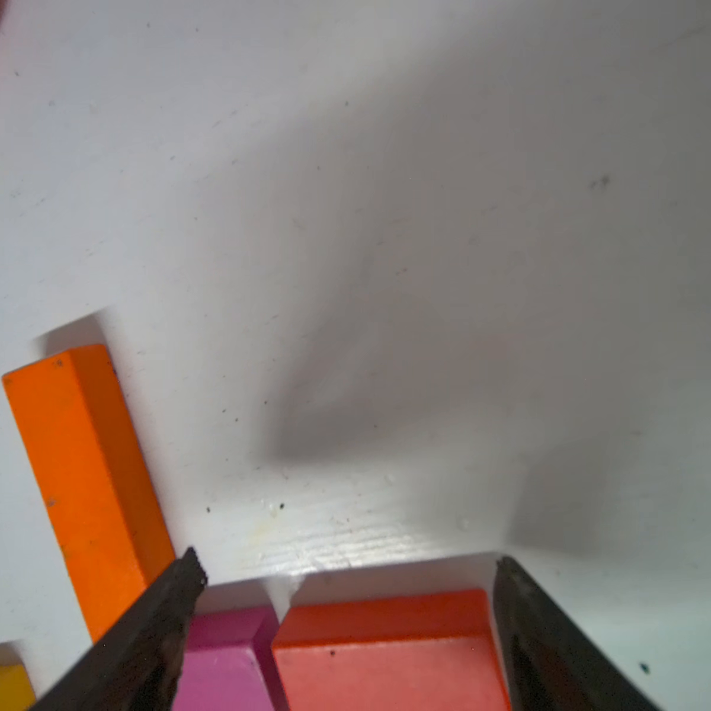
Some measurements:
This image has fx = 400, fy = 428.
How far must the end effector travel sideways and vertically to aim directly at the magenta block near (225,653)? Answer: 3.3 centimetres left, 3.8 centimetres down
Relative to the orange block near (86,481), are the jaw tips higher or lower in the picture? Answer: Lower
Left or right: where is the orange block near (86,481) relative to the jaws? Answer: Left
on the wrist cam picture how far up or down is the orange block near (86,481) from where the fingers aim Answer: 0.2 centimetres up
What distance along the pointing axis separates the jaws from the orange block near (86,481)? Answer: 2.8 centimetres
